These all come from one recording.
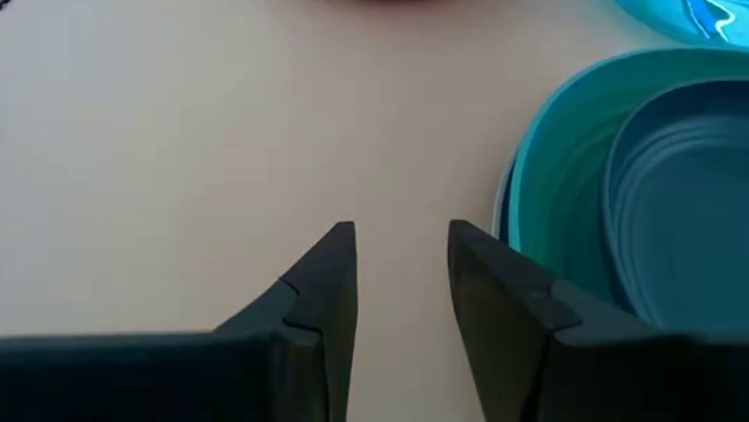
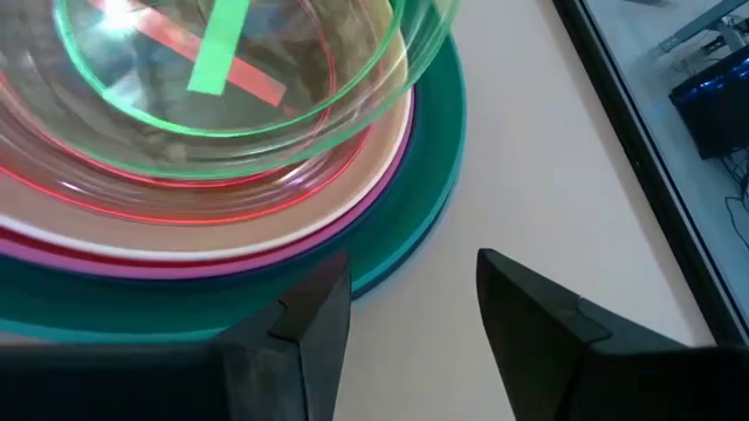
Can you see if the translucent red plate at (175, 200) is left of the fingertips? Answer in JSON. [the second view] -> {"answer": true}
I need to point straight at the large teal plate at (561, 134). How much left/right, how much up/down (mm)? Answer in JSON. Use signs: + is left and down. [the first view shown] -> {"left_mm": -77, "down_mm": -6}
